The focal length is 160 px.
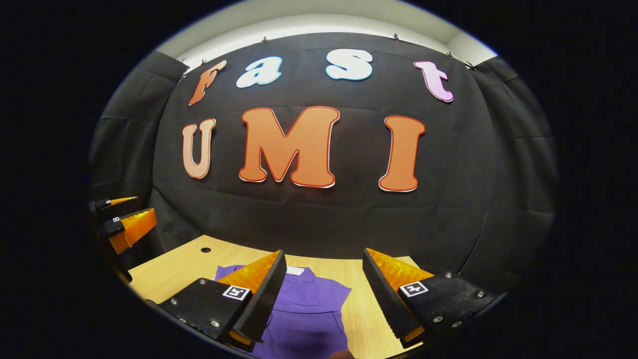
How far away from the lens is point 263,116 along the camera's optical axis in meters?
0.508

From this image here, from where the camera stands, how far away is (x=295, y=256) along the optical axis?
2.174 feet

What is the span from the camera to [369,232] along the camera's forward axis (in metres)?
0.597

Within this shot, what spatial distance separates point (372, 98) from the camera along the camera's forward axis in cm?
47.7

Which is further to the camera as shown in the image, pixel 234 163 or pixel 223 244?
pixel 223 244

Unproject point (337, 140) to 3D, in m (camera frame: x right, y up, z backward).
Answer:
(0.058, 0.165, -0.515)

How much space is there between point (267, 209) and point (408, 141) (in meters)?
0.608

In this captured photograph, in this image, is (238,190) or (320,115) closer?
(320,115)

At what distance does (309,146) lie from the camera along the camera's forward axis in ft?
1.703

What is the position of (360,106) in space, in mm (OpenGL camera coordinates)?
(139, 308, -486)

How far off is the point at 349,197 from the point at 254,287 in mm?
507

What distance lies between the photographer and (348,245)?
62.5 centimetres

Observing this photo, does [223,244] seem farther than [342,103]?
Yes

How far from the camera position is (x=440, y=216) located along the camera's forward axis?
1.810ft

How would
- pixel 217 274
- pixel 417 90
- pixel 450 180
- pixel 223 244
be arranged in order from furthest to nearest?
1. pixel 223 244
2. pixel 450 180
3. pixel 417 90
4. pixel 217 274

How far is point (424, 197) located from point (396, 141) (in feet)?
0.907

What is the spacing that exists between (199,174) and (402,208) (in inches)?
35.50

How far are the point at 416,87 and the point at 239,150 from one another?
0.774 meters

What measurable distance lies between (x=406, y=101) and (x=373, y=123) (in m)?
0.188

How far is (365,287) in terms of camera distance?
0.444 metres

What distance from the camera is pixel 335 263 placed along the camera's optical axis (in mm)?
627

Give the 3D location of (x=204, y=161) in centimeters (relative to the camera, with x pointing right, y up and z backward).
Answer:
(-51.9, 11.4, -57.2)

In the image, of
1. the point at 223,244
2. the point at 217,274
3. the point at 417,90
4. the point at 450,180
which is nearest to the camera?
the point at 217,274
